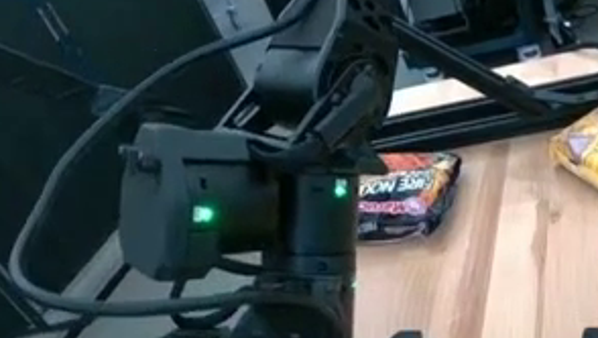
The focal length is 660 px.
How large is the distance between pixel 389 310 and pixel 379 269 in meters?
0.060

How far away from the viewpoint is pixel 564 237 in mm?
526

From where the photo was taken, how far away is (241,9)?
4.458 meters

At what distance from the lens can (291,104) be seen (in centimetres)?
37.6

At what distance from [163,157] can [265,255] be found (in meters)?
0.080

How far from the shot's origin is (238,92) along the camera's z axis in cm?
359.4

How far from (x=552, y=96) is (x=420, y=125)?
6.33 inches

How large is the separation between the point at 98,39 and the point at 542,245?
2722 millimetres

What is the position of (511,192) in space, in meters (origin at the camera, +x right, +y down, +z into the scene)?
(0.206, 0.021, 0.614)

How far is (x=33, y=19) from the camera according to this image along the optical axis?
2784 millimetres

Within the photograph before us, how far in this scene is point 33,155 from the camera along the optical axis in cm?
268.8

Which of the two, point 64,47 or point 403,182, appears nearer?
point 403,182

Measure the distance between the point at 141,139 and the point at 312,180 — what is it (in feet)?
0.283

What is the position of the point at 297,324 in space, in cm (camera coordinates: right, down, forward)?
(0.0, 8.2, 34.6)

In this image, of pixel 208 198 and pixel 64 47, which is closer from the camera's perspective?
pixel 208 198

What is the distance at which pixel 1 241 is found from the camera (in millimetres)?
2536

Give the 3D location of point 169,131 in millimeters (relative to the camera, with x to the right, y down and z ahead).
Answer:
(-60, -17, 340)

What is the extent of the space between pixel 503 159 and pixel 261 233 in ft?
1.290

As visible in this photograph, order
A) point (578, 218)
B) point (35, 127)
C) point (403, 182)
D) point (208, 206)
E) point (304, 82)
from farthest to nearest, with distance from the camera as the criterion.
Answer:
1. point (35, 127)
2. point (403, 182)
3. point (578, 218)
4. point (304, 82)
5. point (208, 206)

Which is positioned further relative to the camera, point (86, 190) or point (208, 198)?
point (86, 190)

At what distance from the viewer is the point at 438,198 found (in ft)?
2.043

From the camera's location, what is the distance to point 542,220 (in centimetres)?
55.8

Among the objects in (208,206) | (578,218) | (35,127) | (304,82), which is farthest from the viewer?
(35,127)
